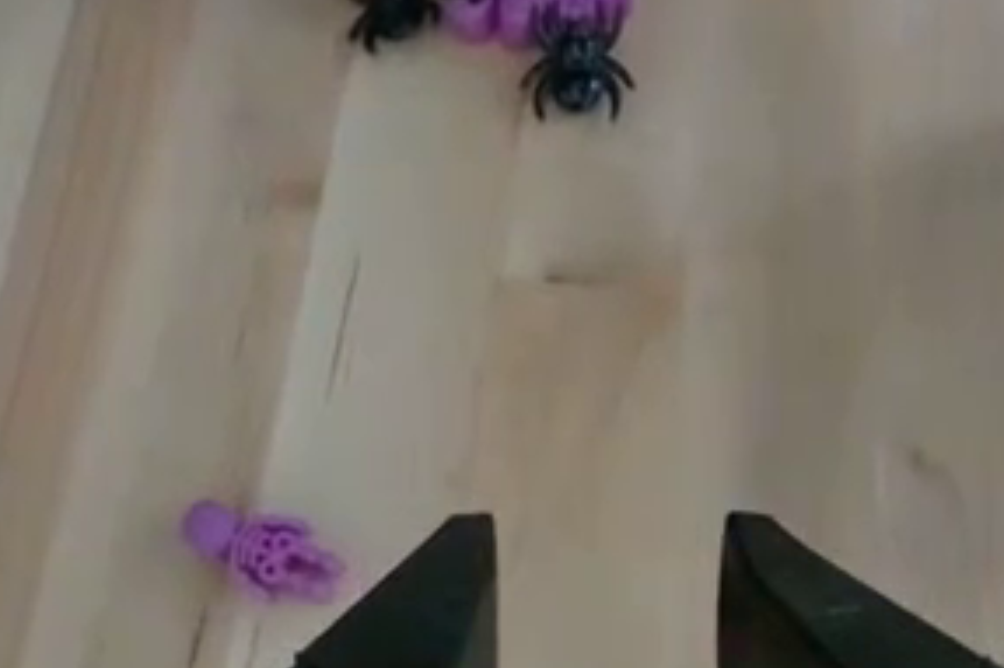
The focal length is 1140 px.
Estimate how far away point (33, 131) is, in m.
0.29
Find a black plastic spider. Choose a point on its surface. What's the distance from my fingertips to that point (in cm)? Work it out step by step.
Where the fingertips would meet: at (633, 582), depth ~ 10.9 cm
Black plastic spider: at (578, 68), depth ~ 28.2 cm
Forward = object depth - fingertip depth = 28.2 - 10.9 = 17.3 cm
Right of the fingertips ~ 0.3 cm
Down from the fingertips ~ -9.8 cm
Straight-line distance = sqrt(forward**2 + right**2 + down**2) = sqrt(17.3**2 + 0.3**2 + (-9.8)**2) = 19.9 cm
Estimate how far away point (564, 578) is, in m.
0.24
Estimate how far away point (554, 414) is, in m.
0.26
